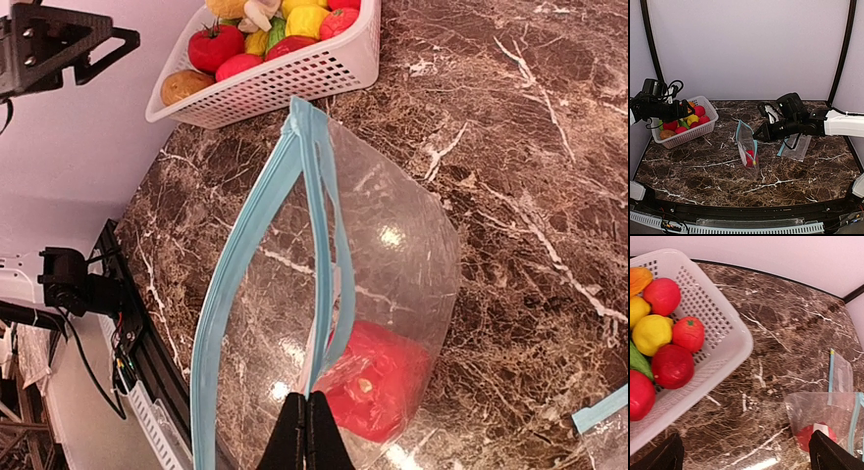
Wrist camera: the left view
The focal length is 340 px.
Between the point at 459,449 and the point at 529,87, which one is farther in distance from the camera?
the point at 529,87

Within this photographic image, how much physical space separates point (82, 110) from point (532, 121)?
664mm

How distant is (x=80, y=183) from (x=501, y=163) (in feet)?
2.229

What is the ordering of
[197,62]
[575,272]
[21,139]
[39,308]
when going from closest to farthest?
[575,272] → [197,62] → [21,139] → [39,308]

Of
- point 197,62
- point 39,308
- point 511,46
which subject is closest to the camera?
point 511,46

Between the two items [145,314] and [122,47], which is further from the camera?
[145,314]

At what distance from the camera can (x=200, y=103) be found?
1.236ft

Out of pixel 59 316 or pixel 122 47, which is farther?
pixel 59 316

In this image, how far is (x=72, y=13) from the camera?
153 millimetres

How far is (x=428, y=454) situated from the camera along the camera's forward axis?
0.693 ft

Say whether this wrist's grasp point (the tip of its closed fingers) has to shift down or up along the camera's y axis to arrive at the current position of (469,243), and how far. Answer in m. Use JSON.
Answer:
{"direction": "up", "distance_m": 0.045}

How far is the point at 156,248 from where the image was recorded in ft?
1.590

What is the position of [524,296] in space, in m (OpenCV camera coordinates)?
(0.164, 0.045, 0.212)

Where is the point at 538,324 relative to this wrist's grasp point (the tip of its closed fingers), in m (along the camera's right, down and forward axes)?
(0.171, 0.013, 0.107)

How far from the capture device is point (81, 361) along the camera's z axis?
1.774 ft

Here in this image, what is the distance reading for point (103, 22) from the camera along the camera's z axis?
166mm

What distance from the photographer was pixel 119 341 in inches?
18.44

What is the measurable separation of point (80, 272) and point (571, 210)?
1.884 feet

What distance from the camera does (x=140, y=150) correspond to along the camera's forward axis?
0.608 m

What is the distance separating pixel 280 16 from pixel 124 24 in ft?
0.949

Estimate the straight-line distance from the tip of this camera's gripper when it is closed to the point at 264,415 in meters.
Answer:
0.244

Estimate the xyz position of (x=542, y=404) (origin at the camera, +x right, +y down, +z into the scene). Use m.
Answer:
(0.171, 0.122, 0.179)

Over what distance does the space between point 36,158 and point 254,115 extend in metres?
0.420

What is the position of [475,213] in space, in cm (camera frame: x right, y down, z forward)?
(14.1, -1.9, 25.1)

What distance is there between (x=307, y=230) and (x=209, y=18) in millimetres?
432

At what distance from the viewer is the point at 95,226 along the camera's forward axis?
0.618 m

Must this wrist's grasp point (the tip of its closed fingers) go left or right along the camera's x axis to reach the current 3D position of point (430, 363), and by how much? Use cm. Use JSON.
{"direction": "right", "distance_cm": 9.5}
